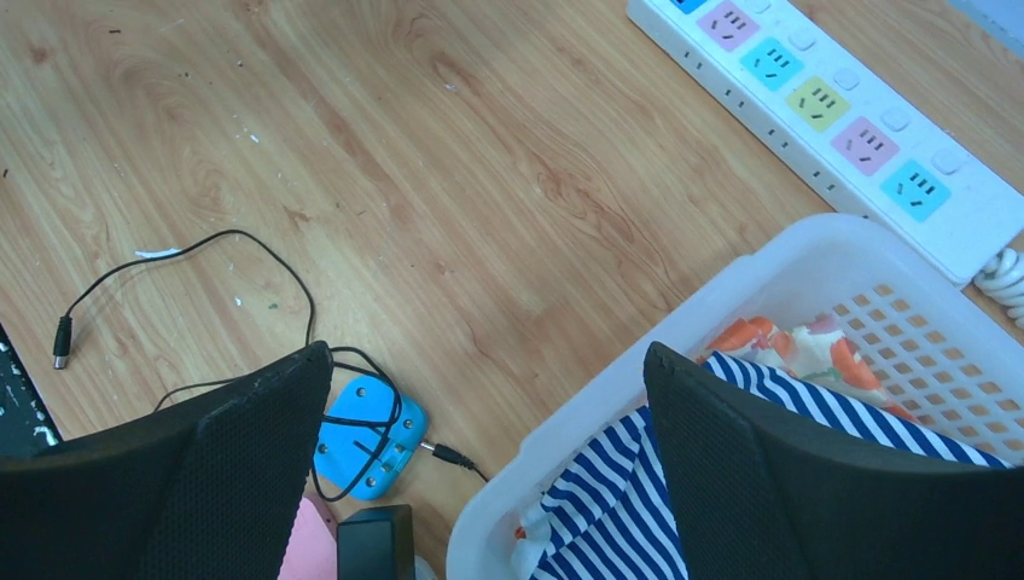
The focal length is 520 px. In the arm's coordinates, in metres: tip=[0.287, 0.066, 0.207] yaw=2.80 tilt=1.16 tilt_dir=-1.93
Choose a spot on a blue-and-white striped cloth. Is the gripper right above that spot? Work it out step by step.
Blue-and-white striped cloth: pixel (599, 525)
Where the gripper would land: (491, 403)
Offset right in the picture ≈ 0.056 m
Offset up in the picture ≈ -0.064 m
Picture right, in the arm's axes = (cos(yaw), sin(yaw)) = (cos(2.80), sin(2.80)) = (-0.942, 0.335)
Picture up, in the arm's axes = (-sin(yaw), cos(yaw)) = (-0.335, -0.942)
Move = offset right · picture right + offset up · picture up = 0.056 · (-0.942, 0.335) + (-0.064) · (-0.335, -0.942) = (-0.031, 0.079) m
New position = tip + move = (0.287, 0.066) + (-0.031, 0.079) = (0.256, 0.145) m
Distance to move = √((-0.031)² + 0.079²) = 0.085 m
Lined up (within 0.02 m)? 0.085 ≥ 0.02, so no
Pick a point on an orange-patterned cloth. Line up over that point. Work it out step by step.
Orange-patterned cloth: pixel (812, 351)
Where the gripper would land: (491, 403)
Offset right in the picture ≈ 0.174 m
Offset up in the picture ≈ 0.023 m
Picture right, in the arm's axes = (cos(yaw), sin(yaw)) = (cos(2.80), sin(2.80)) = (-0.942, 0.335)
Picture up, in the arm's axes = (-sin(yaw), cos(yaw)) = (-0.335, -0.942)
Move = offset right · picture right + offset up · picture up = 0.174 · (-0.942, 0.335) + 0.023 · (-0.335, -0.942) = (-0.172, 0.037) m
New position = tip + move = (0.287, 0.066) + (-0.172, 0.037) = (0.115, 0.103) m
Distance to move = √((-0.172)² + 0.037²) = 0.176 m
Lined up before moving (within 0.02 m)? 0.176 ≥ 0.02, so no
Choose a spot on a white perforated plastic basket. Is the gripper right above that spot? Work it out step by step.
White perforated plastic basket: pixel (837, 266)
Where the gripper would land: (491, 403)
Offset right in the picture ≈ 0.175 m
Offset up in the picture ≈ 0.061 m
Picture right, in the arm's axes = (cos(yaw), sin(yaw)) = (cos(2.80), sin(2.80)) = (-0.942, 0.335)
Picture up, in the arm's axes = (-sin(yaw), cos(yaw)) = (-0.335, -0.942)
Move = offset right · picture right + offset up · picture up = 0.175 · (-0.942, 0.335) + 0.061 · (-0.335, -0.942) = (-0.185, 0.001) m
New position = tip + move = (0.287, 0.066) + (-0.185, 0.001) = (0.102, 0.067) m
Distance to move = √((-0.185)² + 0.001²) = 0.185 m
Lined up (within 0.02 m)? 0.185 ≥ 0.02, so no
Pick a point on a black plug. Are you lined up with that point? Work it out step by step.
Black plug: pixel (62, 341)
Where the gripper would land: (491, 403)
Offset right in the picture ≈ -0.284 m
Offset up in the picture ≈ 0.039 m
Picture right, in the arm's axes = (cos(yaw), sin(yaw)) = (cos(2.80), sin(2.80)) = (-0.942, 0.335)
Picture up, in the arm's axes = (-sin(yaw), cos(yaw)) = (-0.335, -0.942)
Move = offset right · picture right + offset up · picture up = -0.284 · (-0.942, 0.335) + 0.039 · (-0.335, -0.942) = (0.254, -0.132) m
New position = tip + move = (0.287, 0.066) + (0.254, -0.132) = (0.541, -0.066) m
Distance to move = √(0.254² + (-0.132)²) = 0.286 m
Lined up (within 0.02 m)? 0.286 ≥ 0.02, so no
